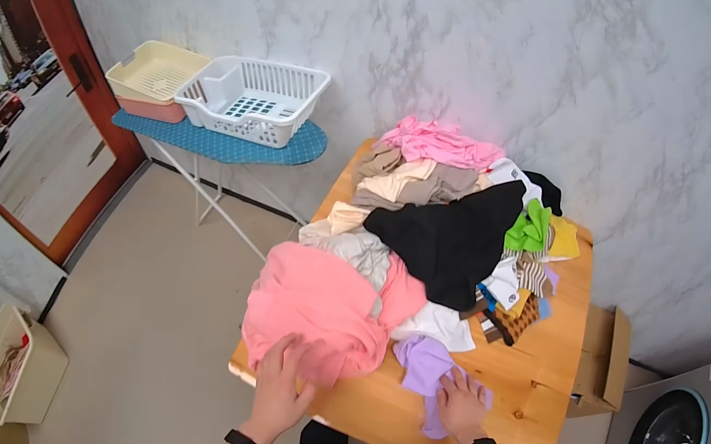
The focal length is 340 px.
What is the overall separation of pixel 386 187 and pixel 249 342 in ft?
1.439

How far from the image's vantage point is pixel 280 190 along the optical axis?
1468 millimetres

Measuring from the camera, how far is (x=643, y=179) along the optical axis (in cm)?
59.2

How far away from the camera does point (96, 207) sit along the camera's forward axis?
64.57 inches

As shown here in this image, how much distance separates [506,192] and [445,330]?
34.3 centimetres

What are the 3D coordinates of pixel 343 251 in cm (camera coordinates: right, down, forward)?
(-2.2, 5.3, 61.4)

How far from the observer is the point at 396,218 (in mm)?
618

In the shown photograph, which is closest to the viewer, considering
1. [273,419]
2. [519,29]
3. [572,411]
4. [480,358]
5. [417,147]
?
[273,419]

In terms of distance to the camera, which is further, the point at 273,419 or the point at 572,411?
the point at 572,411

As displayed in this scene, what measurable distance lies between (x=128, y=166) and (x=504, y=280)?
2211 mm

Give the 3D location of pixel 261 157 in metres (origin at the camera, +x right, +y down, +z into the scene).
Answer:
(-0.254, -0.179, 0.877)

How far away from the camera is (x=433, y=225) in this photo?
63.8 cm

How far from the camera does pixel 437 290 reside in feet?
2.101

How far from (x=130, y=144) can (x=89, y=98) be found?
548mm

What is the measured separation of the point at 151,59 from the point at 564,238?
1.497 metres

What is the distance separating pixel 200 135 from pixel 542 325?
1.059 meters

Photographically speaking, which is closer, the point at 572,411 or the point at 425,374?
the point at 425,374

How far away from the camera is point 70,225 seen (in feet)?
4.751

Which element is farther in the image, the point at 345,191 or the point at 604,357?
the point at 604,357

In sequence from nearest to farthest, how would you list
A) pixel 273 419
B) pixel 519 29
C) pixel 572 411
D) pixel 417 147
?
pixel 273 419
pixel 519 29
pixel 417 147
pixel 572 411

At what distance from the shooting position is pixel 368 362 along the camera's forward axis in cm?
59.4

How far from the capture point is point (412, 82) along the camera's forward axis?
2.560ft

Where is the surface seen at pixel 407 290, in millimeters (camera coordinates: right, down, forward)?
(104, 134, 650)
